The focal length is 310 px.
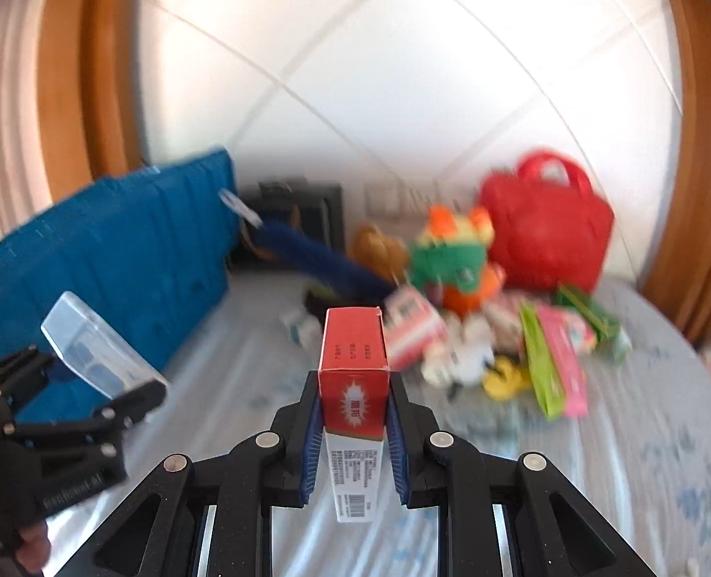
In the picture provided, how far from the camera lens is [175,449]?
313mm

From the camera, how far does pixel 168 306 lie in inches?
15.38

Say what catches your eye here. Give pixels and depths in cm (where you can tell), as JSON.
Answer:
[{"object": "floral cloth", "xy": [610, 459]}, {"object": "long red-and-white carton", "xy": [353, 388], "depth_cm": 10.1}, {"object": "blue brush", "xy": [320, 258], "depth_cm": 49.6}, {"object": "tub", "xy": [95, 351]}]

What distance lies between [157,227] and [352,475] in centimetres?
38.5

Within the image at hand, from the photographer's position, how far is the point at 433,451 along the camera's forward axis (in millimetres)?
68

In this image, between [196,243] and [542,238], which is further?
[542,238]

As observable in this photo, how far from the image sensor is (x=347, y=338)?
0.381 feet

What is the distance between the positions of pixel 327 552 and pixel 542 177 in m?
0.69

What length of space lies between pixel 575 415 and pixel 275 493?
1.439ft

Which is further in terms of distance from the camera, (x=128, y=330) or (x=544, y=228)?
(x=544, y=228)

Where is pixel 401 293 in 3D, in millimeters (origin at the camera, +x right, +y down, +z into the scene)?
(69, 7, 459)

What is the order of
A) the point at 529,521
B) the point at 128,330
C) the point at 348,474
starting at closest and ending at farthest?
1. the point at 529,521
2. the point at 348,474
3. the point at 128,330

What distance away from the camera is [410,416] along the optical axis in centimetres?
8.5

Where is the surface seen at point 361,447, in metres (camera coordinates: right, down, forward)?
(0.002, 0.064, 0.112)

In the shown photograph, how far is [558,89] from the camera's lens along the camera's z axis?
478 millimetres

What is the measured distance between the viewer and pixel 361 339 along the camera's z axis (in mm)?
115

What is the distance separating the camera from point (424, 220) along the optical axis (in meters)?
0.71

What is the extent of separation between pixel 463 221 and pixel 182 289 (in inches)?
17.87
